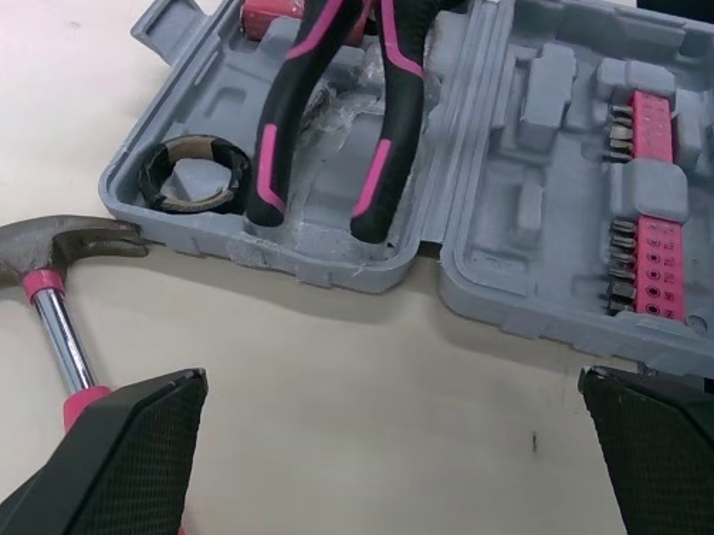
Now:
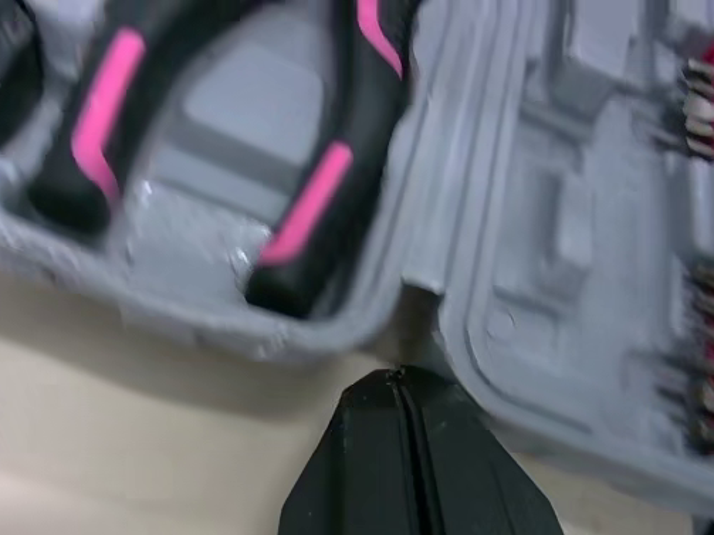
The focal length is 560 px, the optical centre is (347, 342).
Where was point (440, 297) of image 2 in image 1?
[441, 244]
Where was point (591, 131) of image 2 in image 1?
[549, 158]
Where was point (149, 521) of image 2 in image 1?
[315, 360]
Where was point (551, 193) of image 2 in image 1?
[514, 195]
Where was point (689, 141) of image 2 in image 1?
[611, 153]
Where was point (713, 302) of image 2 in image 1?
[622, 239]
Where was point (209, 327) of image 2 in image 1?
[335, 271]
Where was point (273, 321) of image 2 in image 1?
[363, 266]
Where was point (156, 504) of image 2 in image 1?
[317, 354]
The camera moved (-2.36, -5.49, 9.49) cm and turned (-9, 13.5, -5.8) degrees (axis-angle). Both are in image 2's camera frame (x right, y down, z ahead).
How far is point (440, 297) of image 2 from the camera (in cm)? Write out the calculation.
In image 1: (441, 244)
Lens distortion: small
Without the rotation = (441, 244) rotated by (9, -13.5, 5.8) degrees = (323, 155)
Shift in y = 155 − 297 = -142 px
Pixels from centre = 155 − 342 = -187 px
Depth = (focal length × move down − pixels from centre × move ahead) / shift = (560 × (-5.49) − (-187) × 9.49) / (-142) = (-3074.4 − (-1774.63)) / (-142) = -1299.77 / (-142) = 9.2 cm
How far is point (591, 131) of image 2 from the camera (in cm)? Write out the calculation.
In image 1: (549, 158)
Lens distortion: small
Without the rotation = (549, 158) rotated by (9, -13.5, 5.8) degrees = (439, 84)
Shift in x = 439 − 591 = -152 px
Pixels from centre = 439 − 347 = 92 px
Depth = (focal length × move right − pixels from centre × move ahead) / shift = (560 × (-2.36) − 92 × 9.49) / (-152) = (-1321.6 − 873.08) / (-152) = -2194.68 / (-152) = 14.4 cm
